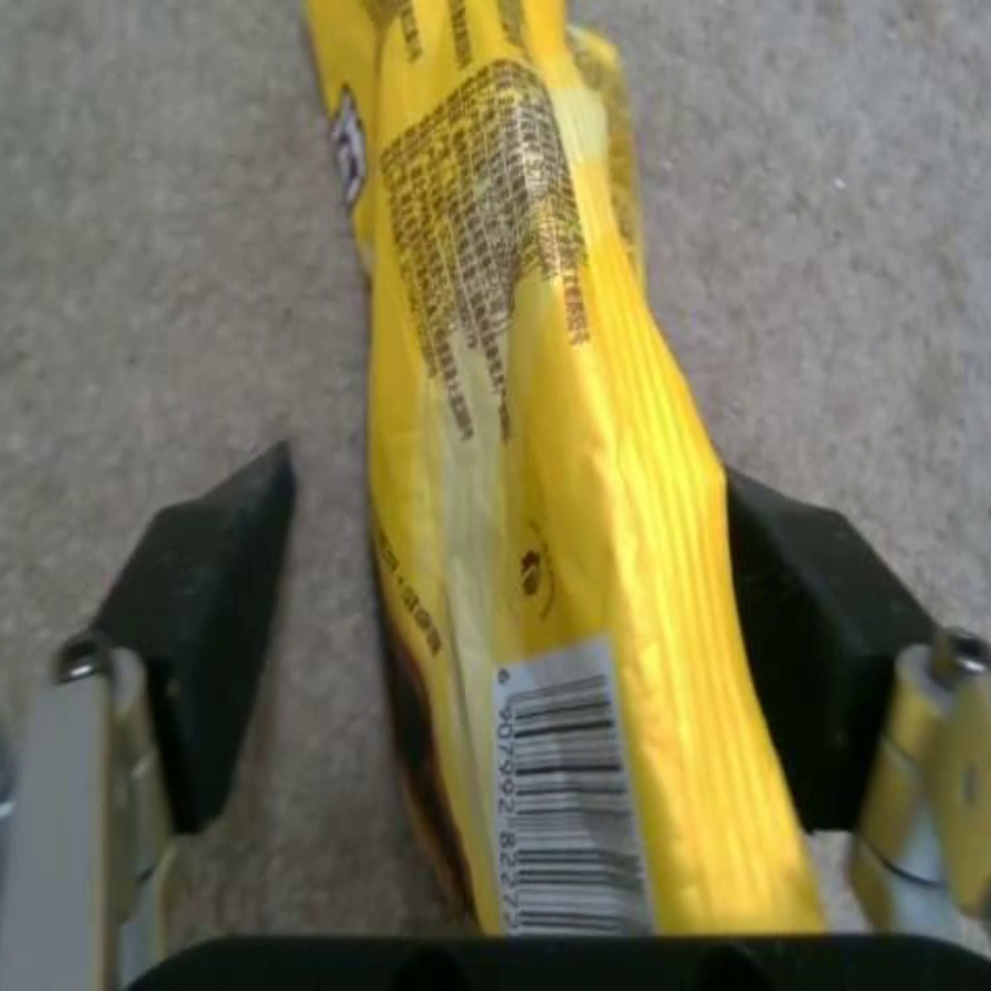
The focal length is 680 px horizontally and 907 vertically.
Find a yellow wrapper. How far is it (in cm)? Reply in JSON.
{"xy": [595, 786], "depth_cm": 9.2}
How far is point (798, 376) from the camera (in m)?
0.186
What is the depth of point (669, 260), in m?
0.177
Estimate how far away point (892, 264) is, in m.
0.199
